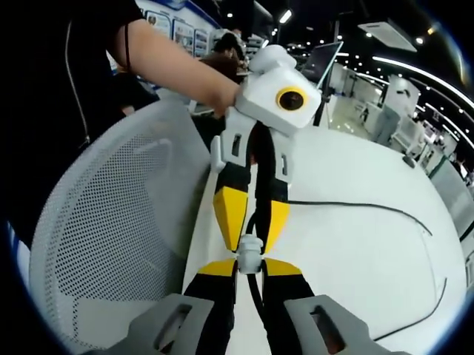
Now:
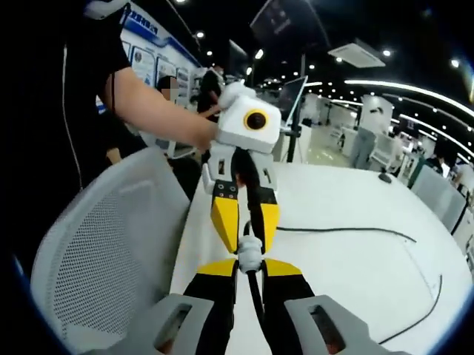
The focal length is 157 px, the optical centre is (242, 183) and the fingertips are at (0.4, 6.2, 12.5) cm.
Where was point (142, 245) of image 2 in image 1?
[158, 209]
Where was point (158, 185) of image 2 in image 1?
[178, 144]
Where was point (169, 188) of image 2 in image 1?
[190, 146]
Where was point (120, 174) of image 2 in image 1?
[132, 129]
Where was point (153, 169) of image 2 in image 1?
[172, 126]
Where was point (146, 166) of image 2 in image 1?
[163, 122]
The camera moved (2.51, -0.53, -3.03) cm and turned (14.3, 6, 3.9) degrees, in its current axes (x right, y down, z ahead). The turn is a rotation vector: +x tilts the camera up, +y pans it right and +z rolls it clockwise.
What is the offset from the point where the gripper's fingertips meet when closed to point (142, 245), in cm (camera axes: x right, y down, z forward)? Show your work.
Same point in image 1: (158, 209)
Lens distortion: too large to triangulate
Depth by eye ≈ 20.2 cm
Right of the camera ≈ -16.2 cm
Down from the camera ≈ 10.0 cm
Offset = (right, down, depth) − fingertips = (-16.2, 10.0, 20.2) − (0.4, 6.2, 12.5) = (-16.6, 3.8, 7.7) cm
If I closed now, would that point be between the fingertips? no
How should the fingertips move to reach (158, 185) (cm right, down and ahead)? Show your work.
Same point in image 1: (178, 144)
Lens distortion: small
With the camera's turn undone = (178, 144) rotated by (-14.3, -6, -3.9) degrees = (159, 188)
Disparity in y = 188 − 185 = 3 px, too small to triangulate
Depth by eye ≈ 28.8 cm
Right of the camera ≈ -17.3 cm
Down from the camera ≈ 0.4 cm
Offset = (right, down, depth) − fingertips = (-17.3, 0.4, 28.8) − (0.4, 6.2, 12.5) = (-17.7, -5.8, 16.3) cm
If I closed now, would that point be between the fingertips? no
